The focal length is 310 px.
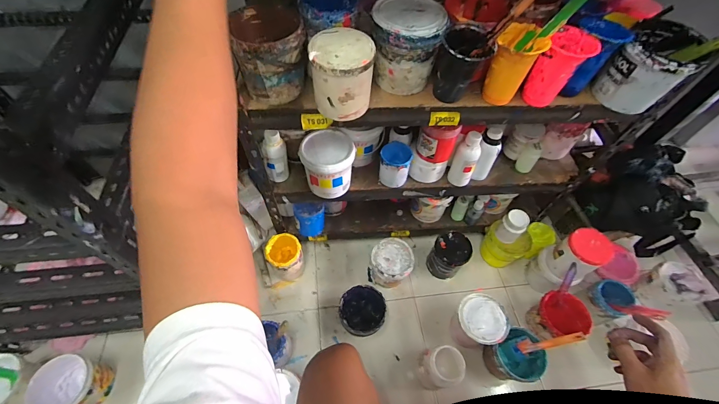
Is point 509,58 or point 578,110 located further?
point 578,110

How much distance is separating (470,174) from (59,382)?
112.8cm

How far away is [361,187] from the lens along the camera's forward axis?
802 mm

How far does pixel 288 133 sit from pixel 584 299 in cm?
90.5

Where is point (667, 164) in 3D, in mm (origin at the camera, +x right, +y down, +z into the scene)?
(776, -95, 791)

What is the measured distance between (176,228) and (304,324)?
30.75 inches

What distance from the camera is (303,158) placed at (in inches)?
27.55

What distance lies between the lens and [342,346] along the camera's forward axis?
63.7 centimetres

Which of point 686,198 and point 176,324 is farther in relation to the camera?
point 686,198

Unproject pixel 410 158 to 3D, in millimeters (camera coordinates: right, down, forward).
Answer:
(122, -105, 748)

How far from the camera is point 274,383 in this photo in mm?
212

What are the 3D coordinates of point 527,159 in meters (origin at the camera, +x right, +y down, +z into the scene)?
(0.440, -0.110, 0.824)

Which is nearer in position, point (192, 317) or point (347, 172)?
point (192, 317)

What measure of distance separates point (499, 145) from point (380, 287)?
0.53m

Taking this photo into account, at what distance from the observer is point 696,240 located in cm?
92.0

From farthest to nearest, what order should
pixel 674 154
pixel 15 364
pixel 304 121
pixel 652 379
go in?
pixel 674 154
pixel 15 364
pixel 304 121
pixel 652 379

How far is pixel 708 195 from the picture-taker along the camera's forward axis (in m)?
1.06

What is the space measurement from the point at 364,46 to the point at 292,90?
0.511 ft

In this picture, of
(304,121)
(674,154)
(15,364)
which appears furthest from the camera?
(674,154)

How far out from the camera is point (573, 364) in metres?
0.85

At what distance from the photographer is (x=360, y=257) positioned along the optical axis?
3.376 feet

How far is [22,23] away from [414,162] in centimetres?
97.4

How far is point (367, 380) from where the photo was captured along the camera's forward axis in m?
0.59
